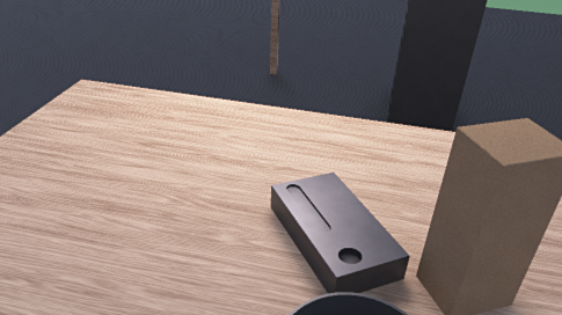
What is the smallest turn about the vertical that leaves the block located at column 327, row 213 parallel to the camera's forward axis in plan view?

25 deg

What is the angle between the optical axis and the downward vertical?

58 deg

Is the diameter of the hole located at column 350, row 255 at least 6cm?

nope

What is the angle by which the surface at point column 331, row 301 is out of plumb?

3 deg

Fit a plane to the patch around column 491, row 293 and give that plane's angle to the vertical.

0 deg

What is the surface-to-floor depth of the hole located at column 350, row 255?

1cm

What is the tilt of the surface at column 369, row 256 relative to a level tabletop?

0 deg

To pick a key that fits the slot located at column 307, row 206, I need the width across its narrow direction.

2cm

